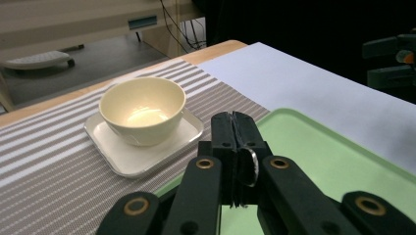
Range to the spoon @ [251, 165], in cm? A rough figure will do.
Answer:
Somewhere near 8 cm.
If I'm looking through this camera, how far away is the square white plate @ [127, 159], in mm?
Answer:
I'd say 307 mm.
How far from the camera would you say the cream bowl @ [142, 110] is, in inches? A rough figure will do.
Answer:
It's 14 in away.
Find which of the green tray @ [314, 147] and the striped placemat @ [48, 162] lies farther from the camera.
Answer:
The farther one is the green tray.
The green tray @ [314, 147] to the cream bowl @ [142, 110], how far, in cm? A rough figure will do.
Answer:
I'd say 29 cm.
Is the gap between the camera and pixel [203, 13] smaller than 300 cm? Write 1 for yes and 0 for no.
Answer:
1
